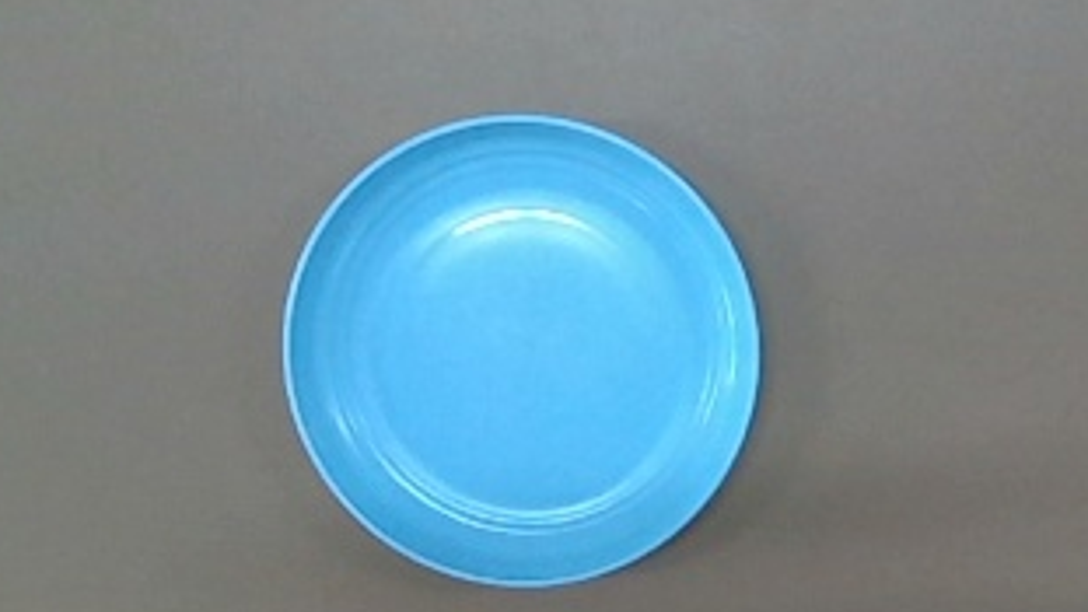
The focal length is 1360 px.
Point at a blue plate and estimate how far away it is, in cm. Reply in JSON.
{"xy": [523, 330], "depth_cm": 58.2}
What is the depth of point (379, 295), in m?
0.58
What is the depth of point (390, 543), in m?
0.57
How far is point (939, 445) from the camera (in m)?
0.59
